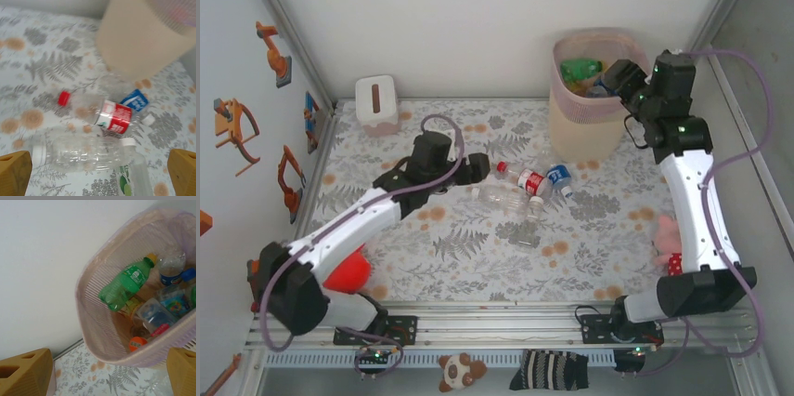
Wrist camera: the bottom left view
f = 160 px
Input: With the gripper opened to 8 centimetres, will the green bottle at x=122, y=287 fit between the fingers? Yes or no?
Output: yes
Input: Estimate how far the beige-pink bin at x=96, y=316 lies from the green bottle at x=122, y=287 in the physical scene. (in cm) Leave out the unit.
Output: 8.6
